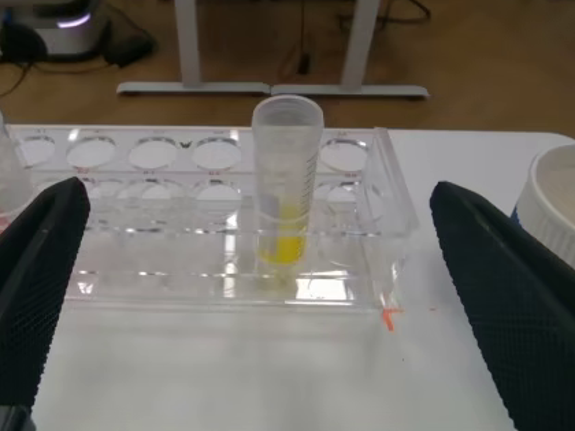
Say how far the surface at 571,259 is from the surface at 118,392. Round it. Between the surface at 571,259 and the surface at 118,392, the distance is 23 cm.
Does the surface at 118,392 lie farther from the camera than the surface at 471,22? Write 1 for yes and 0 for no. 0
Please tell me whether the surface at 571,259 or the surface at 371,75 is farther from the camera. Checking the surface at 571,259 against the surface at 371,75, the farther from the camera turns out to be the surface at 371,75.
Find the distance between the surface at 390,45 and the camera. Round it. The surface at 390,45 appears at a camera distance of 206 cm.
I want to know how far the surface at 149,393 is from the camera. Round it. Relative to the camera, the surface at 149,393 sits at a depth of 23 cm.
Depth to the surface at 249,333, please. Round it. From where the picture was taken, the surface at 249,333 is about 26 cm away.
